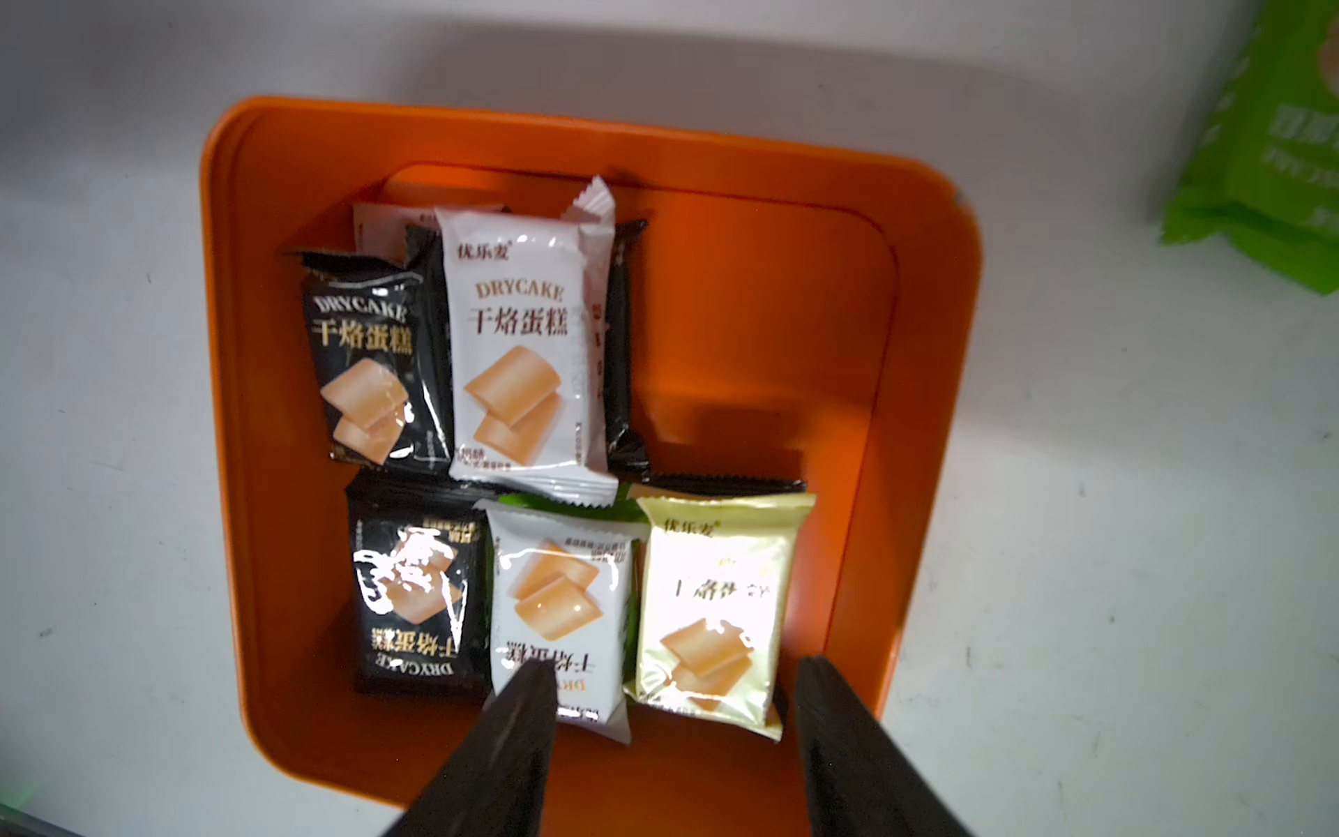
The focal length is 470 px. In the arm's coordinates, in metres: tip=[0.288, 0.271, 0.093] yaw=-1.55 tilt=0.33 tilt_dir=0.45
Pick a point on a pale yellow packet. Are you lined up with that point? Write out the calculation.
Pale yellow packet: at (714, 609)
Where the gripper would land: (694, 565)
Offset right in the picture ~ 0.006 m
Offset up in the picture ~ -0.013 m
Picture right, in the arm's axes = (cos(yaw), sin(yaw)) = (cos(-1.55), sin(-1.55)) = (0.021, -1.000)
Picture up, in the arm's axes = (-sin(yaw), cos(yaw)) = (1.000, 0.021)
Move = offset right * picture right + offset up * picture up = 0.006 * (0.021, -1.000) + (-0.013) * (1.000, 0.021) = (-0.013, -0.006) m
New position = tip + move = (0.288, 0.271) + (-0.013, -0.006) = (0.275, 0.265) m
Length of the move = sqrt((-0.013)**2 + (-0.006)**2) = 0.014 m
Lined up (within 0.02 m)? 0.014 < 0.02, so yes
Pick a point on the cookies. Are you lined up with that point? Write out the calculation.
Cookies: at (521, 348)
Where the gripper would land: (694, 565)
Offset right in the picture ~ -0.053 m
Offset up in the picture ~ 0.060 m
Picture right, in the arm's axes = (cos(yaw), sin(yaw)) = (cos(-1.55), sin(-1.55)) = (0.021, -1.000)
Picture up, in the arm's axes = (-sin(yaw), cos(yaw)) = (1.000, 0.021)
Move = offset right * picture right + offset up * picture up = -0.053 * (0.021, -1.000) + 0.060 * (1.000, 0.021) = (0.059, 0.054) m
New position = tip + move = (0.288, 0.271) + (0.059, 0.054) = (0.347, 0.325) m
Length of the move = sqrt(0.059**2 + 0.054**2) = 0.080 m
Lined up (within 0.02 m)? 0.080 >= 0.02, so no
